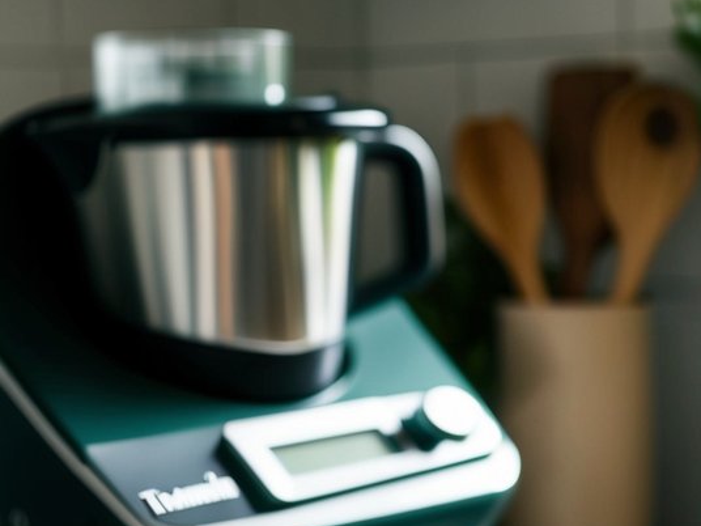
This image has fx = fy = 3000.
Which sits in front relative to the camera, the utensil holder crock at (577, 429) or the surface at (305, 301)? surface at (305, 301)
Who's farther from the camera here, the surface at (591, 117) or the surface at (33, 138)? surface at (591, 117)
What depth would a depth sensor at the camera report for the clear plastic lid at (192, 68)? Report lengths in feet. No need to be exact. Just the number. 5
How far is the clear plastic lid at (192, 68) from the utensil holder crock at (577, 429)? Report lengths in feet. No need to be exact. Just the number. 1
